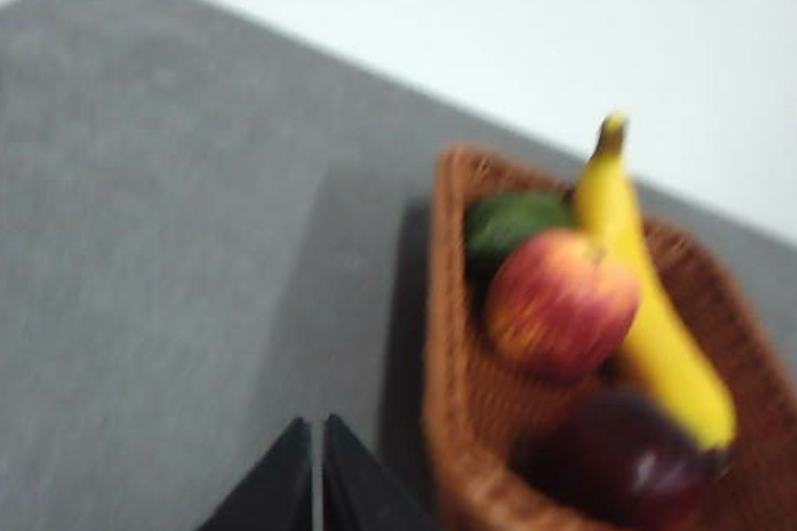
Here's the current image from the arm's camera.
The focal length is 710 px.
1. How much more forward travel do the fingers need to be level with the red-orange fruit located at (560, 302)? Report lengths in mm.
approximately 205 mm
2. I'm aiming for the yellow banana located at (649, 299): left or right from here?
right
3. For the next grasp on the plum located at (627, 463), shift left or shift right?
right
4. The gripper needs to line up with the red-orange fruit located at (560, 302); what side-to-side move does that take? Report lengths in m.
right 0.114 m
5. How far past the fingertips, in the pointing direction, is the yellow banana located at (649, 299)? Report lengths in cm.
approximately 25.4 cm
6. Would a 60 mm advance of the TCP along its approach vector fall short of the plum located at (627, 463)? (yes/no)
yes
